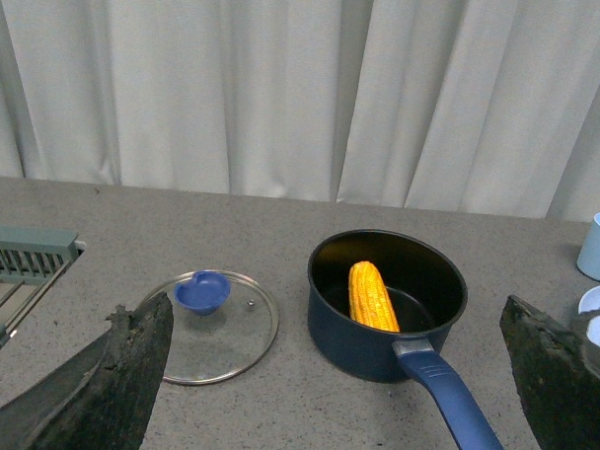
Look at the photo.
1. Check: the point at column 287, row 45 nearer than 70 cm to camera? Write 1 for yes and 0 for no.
1
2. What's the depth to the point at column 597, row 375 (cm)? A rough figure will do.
roughly 7 cm
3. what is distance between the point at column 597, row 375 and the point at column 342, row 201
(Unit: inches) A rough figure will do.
roughly 26 in
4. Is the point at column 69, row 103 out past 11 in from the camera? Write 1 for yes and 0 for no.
1
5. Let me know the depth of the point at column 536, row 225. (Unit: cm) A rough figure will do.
roughly 70 cm
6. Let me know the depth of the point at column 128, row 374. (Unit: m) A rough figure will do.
roughly 0.08 m
